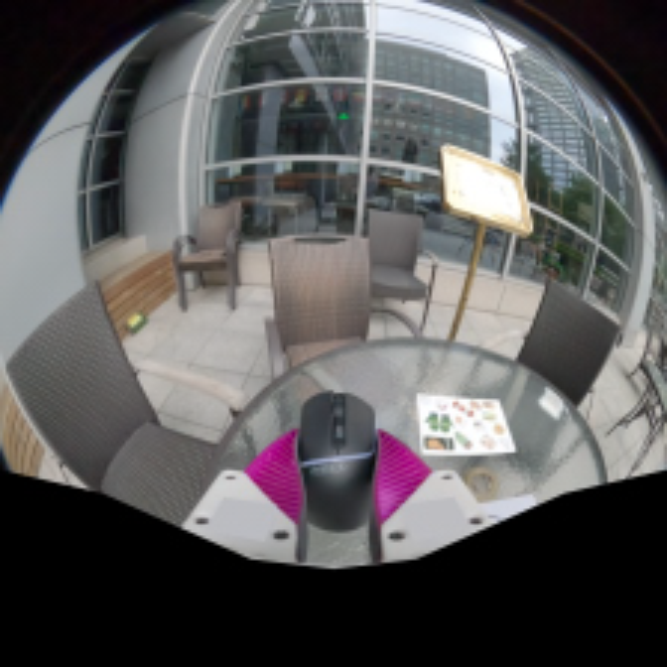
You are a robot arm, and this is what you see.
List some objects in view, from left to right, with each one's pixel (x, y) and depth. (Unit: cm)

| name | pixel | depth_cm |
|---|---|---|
| yellow green object | [138, 320] | 197.0 |
| wooden bench | [144, 284] | 209.5 |
| brown wicker chair | [218, 230] | 237.0 |
| brown wicker chair | [323, 305] | 125.4 |
| brown wicker chair | [394, 236] | 222.2 |
| white paper | [448, 424] | 46.5 |
| gold sign stand | [480, 192] | 79.3 |
| white paper | [507, 507] | 28.5 |

